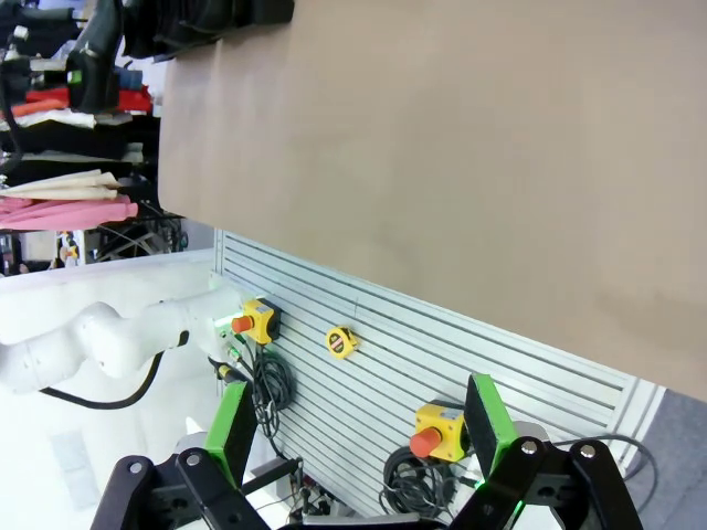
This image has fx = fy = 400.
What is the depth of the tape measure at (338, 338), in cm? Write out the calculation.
Real size ≈ 5.7 cm
Opposite edges: (332, 329), (348, 353)
Apparent size = √((348 − 332)² + (353 − 329)²) = 29 px
Depth = focal length × real size / apparent size = 400 × 5.7 / 29 = 78.6 cm
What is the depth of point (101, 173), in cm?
153.2
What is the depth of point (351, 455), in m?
0.81
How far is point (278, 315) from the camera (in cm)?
89.4
